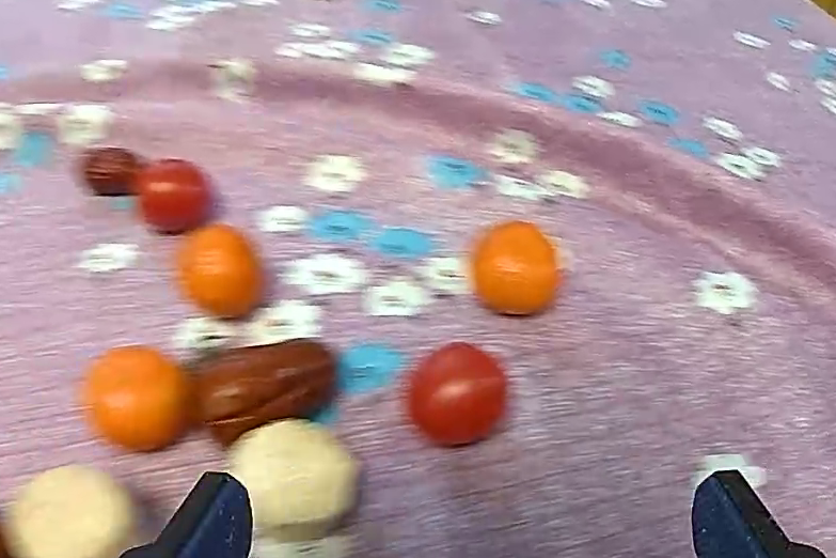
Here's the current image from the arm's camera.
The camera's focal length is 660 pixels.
the red tomato @ (x=458, y=389) width (real) (mm): 29
camera-to-red tomato @ (x=458, y=389) distance (mm): 187
